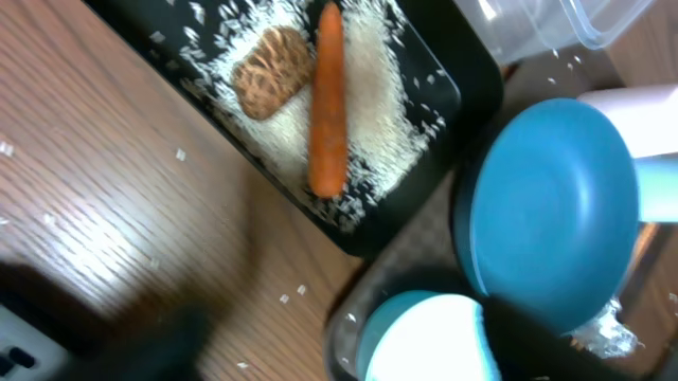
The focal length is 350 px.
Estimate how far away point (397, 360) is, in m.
0.264
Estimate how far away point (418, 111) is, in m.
0.286
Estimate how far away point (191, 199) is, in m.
0.231
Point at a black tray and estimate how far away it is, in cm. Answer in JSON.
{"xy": [464, 94], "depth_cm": 29.6}
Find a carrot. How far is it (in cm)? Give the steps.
Location: (328, 146)
Opposite edges: (313, 99), (344, 100)
Size in pixels = √((344 − 313)² + (100 − 99)²) = 31 px
True size ≈ 2.2 cm
Distance = focal length × true size ÷ size in pixels = 350 × 2.2 ÷ 31 = 24.8 cm
